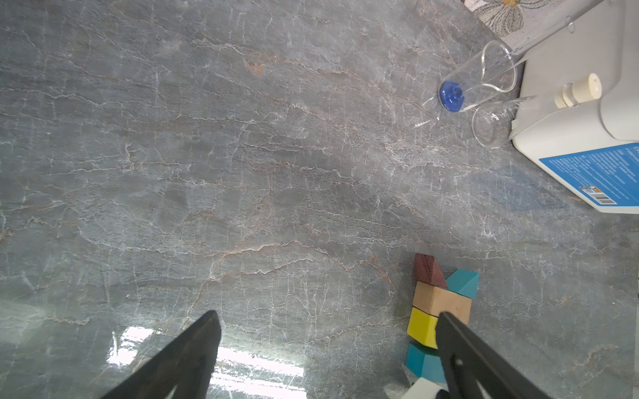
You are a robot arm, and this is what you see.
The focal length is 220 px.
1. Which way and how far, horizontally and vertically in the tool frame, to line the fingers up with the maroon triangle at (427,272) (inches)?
5 in right, 4 in down.
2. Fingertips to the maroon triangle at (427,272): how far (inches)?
Roughly 8 in.
